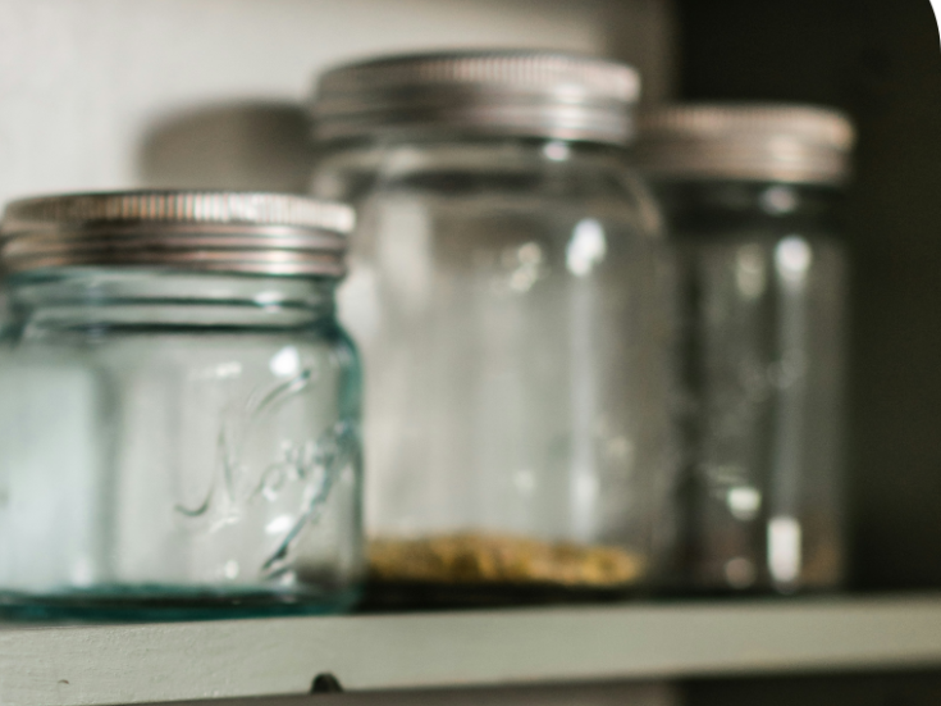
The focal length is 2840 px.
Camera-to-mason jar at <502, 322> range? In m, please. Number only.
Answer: 0.805
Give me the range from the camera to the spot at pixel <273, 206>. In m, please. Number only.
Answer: 0.715
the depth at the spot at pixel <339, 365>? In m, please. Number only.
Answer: 0.743
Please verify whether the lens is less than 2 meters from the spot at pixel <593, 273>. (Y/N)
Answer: Y
